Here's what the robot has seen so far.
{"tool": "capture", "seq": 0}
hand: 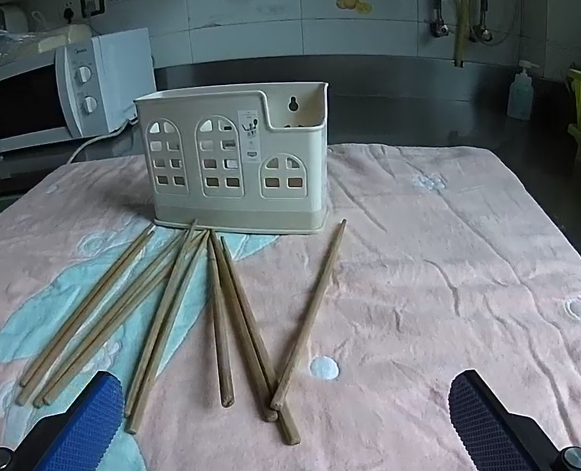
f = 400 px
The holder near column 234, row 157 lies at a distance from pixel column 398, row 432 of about 28 cm.
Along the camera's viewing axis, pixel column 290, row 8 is 102 cm out.
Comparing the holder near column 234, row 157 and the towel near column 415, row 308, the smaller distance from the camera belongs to the towel.
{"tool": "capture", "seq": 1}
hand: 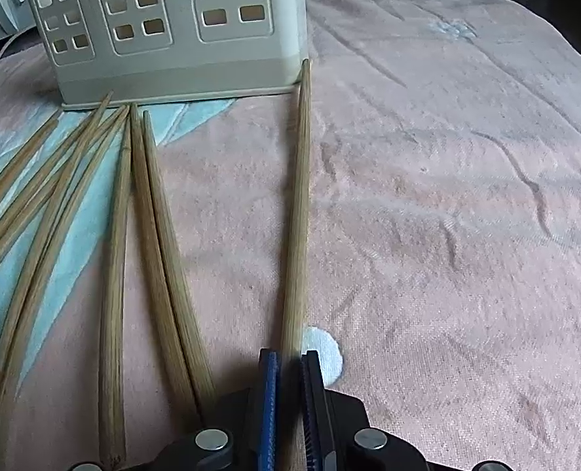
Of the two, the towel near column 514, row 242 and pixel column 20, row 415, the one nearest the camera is pixel column 20, row 415.
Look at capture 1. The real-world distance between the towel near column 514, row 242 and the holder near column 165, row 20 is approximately 22 cm.
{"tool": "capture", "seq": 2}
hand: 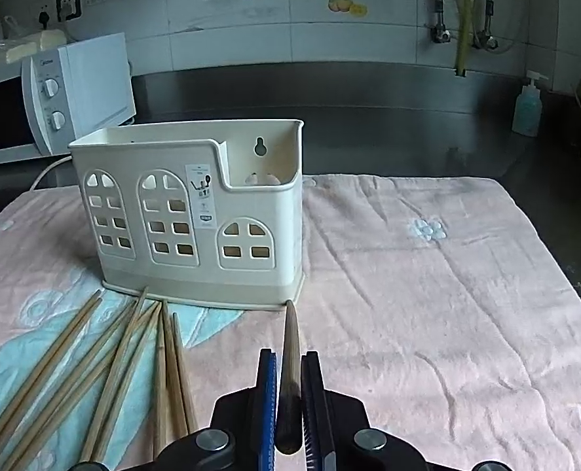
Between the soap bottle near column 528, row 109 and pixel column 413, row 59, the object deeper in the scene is pixel column 413, row 59.
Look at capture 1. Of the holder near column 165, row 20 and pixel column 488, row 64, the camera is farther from pixel column 488, row 64.
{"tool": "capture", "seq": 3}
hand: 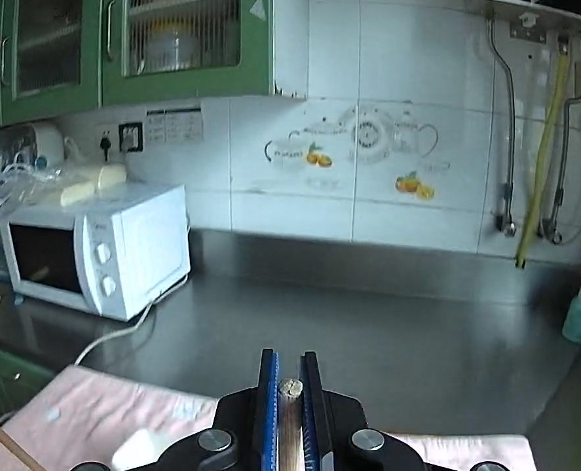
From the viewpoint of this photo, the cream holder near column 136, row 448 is 32 cm away.
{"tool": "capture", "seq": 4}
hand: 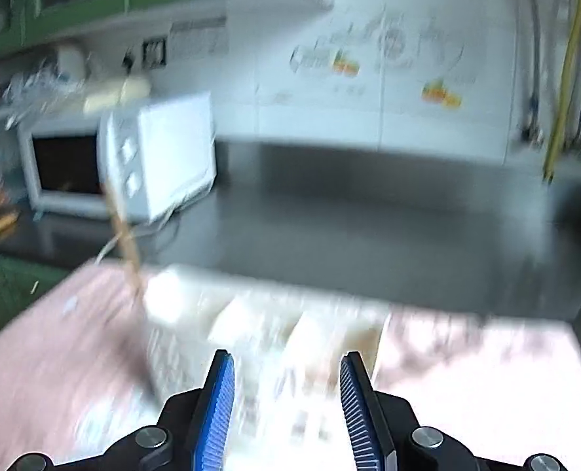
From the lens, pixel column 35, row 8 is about 74 cm away.
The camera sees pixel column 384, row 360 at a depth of 45 cm.
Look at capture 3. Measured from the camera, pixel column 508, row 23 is 77 cm away.
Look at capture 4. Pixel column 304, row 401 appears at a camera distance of 26 cm.
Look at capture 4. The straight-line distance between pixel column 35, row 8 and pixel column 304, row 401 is 106 cm.
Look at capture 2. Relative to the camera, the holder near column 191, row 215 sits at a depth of 30 cm.
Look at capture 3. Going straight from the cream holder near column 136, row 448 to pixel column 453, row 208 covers 87 cm.
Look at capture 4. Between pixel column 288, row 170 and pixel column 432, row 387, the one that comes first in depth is pixel column 432, row 387.
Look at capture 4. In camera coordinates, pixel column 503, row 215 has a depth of 93 cm.
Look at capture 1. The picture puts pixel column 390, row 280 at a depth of 14 cm.
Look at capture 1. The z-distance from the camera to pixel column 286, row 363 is 12 cm.
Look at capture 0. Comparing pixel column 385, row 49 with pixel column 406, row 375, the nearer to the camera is pixel column 406, row 375.
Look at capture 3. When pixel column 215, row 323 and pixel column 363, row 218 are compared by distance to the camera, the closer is pixel column 215, row 323.
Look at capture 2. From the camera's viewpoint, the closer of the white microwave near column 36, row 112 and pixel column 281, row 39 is the white microwave near column 36, row 112.
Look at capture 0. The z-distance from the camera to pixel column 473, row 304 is 30 cm.
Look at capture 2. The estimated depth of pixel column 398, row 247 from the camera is 41 cm.
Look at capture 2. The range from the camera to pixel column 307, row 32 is 96 cm.
